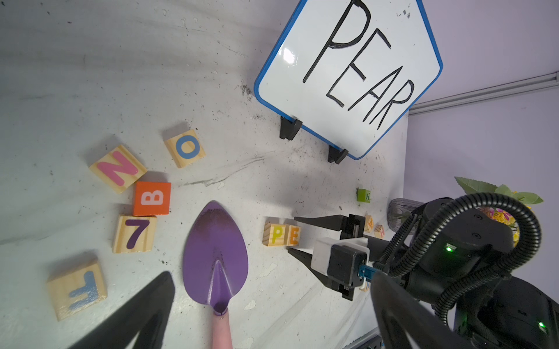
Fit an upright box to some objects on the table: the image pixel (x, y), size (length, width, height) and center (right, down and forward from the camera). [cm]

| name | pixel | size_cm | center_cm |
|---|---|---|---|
| black stand clip | [288, 129] | [3.0, 1.1, 3.5] | [1.4, -6.6, 30.2] |

